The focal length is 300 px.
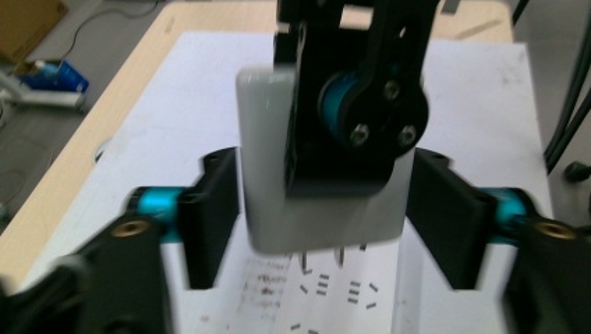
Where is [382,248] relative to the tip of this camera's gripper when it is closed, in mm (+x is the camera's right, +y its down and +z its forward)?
(63, 60, 138)

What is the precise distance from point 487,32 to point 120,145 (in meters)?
0.51

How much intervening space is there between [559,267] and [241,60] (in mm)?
442

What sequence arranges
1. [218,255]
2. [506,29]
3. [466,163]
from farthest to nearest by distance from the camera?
[506,29] > [466,163] > [218,255]

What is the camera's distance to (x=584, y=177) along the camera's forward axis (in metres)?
1.08

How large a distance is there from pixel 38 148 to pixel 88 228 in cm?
148.3

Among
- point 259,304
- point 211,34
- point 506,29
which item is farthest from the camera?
point 211,34

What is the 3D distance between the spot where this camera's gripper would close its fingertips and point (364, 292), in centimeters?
16.0

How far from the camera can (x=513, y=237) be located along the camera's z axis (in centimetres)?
6.7

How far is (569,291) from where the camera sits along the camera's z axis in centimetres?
4.8

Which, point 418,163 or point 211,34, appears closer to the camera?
point 418,163

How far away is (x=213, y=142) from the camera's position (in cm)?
37.2

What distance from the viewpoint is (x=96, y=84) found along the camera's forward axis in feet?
5.28

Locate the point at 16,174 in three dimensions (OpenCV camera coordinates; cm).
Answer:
(-127.0, 3.4, 136.4)

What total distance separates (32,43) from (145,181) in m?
2.23

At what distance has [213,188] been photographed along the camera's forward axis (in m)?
0.08

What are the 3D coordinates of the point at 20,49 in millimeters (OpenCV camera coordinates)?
(-1649, -706, 1801)

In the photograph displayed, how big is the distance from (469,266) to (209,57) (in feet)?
1.51

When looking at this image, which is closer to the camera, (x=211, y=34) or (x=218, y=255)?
(x=218, y=255)

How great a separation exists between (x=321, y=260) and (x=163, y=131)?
27.0 cm

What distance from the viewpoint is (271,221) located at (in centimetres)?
8.9

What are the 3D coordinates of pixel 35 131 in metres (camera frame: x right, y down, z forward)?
(-1.296, -0.178, 1.495)

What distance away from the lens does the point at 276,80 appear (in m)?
0.08

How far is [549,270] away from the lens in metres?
0.05

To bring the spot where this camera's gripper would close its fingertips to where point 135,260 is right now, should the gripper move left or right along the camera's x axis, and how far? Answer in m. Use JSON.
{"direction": "left", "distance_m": 0.038}

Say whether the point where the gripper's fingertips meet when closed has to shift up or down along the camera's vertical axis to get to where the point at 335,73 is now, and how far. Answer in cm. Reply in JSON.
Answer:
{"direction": "up", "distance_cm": 2.9}

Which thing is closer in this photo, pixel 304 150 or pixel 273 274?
pixel 304 150
